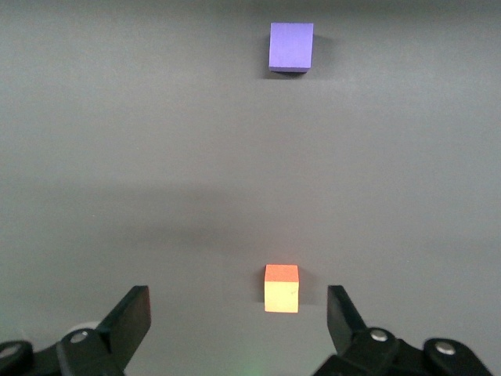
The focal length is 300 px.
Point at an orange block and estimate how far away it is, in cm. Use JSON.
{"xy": [282, 288], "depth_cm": 54.3}
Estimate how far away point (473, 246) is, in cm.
54.2
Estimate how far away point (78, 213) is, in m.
0.60
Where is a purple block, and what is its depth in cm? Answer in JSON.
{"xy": [292, 47], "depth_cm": 43.9}
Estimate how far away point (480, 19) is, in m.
0.46
